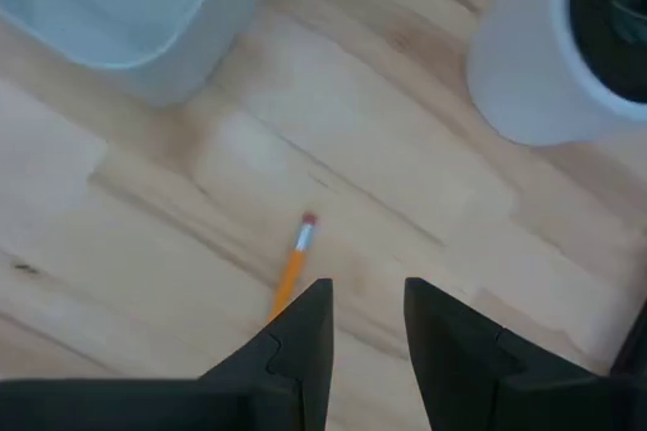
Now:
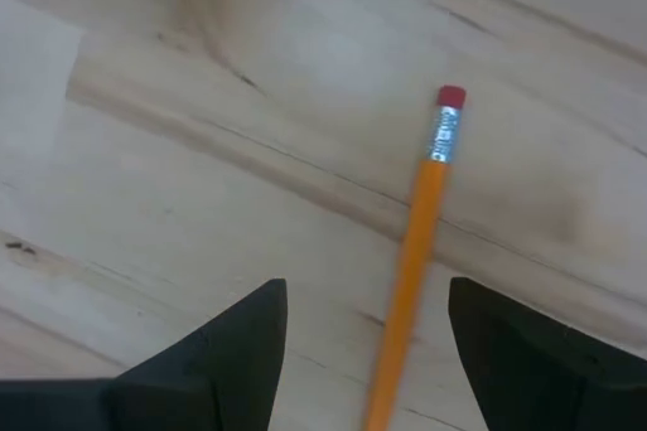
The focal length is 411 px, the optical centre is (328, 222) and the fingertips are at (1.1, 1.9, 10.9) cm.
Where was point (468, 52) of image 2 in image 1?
[319, 197]
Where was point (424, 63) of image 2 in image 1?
[297, 199]
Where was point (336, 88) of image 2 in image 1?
[250, 202]
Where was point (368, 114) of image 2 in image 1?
[266, 219]
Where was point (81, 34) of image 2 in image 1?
[108, 147]
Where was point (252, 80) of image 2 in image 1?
[206, 190]
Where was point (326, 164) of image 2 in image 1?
[238, 241]
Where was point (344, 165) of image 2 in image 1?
[249, 244]
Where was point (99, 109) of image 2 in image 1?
[108, 192]
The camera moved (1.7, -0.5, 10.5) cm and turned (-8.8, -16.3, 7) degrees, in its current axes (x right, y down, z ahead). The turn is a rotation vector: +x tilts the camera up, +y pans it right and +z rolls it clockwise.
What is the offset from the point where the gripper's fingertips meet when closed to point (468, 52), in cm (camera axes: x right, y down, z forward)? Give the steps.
In image 1: (319, 197)
Lens distortion: small
With the camera's turn undone = (319, 197) rotated by (8.8, 16.3, -7) degrees = (432, 124)
Disparity in y = 124 - 52 = 72 px
Pixels from centre = 124 - 222 = -98 px
Depth = (focal length * move down - pixels from centre * move ahead) / disparity = (411 * (-0.5) - (-98) * 10.5) / 72 = (-205.5 - (-1029)) / 72 = 823.5 / 72 = 11.4 cm
Right of the camera = (x - centre x) * depth / focal length = (468 - 328) * 11.4 / 411 = 3.9 cm
Down from the camera = (y - centre y) * depth / focal length = (52 - 222) * 11.4 / 411 = -4.7 cm
From the fingertips = (right, down, depth) - fingertips = (3.9, -4.7, 11.4) - (1.1, 1.9, 10.9) = (2.8, -6.6, 0.5) cm
Would the fingertips close on that exact spot? no
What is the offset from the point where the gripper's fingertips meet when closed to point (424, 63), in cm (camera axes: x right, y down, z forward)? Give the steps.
In image 1: (297, 199)
Lens distortion: small
With the camera's turn undone = (297, 199) rotated by (8.8, 16.3, -7) degrees = (409, 130)
Disparity in y = 130 - 63 = 67 px
Pixels from centre = 130 - 222 = -92 px
Depth = (focal length * move down - pixels from centre * move ahead) / disparity = (411 * (-0.5) - (-92) * 10.5) / 67 = (-205.5 - (-966)) / 67 = 760.5 / 67 = 11.4 cm
Right of the camera = (x - centre x) * depth / focal length = (424 - 328) * 11.4 / 411 = 2.7 cm
Down from the camera = (y - centre y) * depth / focal length = (63 - 222) * 11.4 / 411 = -4.4 cm
From the fingertips = (right, down, depth) - fingertips = (2.7, -4.4, 11.4) - (1.1, 1.9, 10.9) = (1.6, -6.3, 0.5) cm
Would the fingertips close on that exact spot? no
